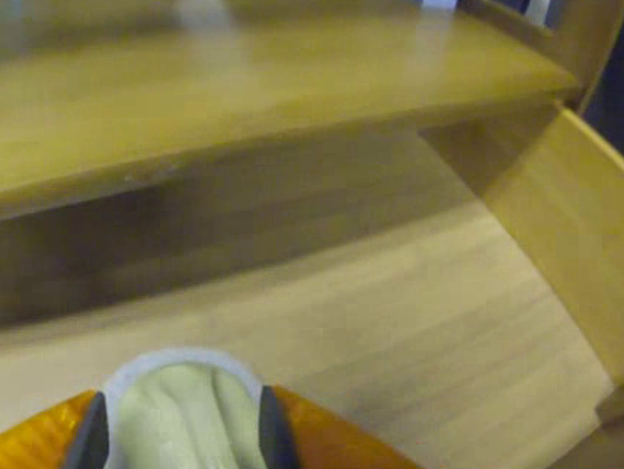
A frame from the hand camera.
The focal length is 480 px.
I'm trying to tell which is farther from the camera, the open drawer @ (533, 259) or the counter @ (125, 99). The open drawer sits farther back.
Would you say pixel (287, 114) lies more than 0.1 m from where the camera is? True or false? true
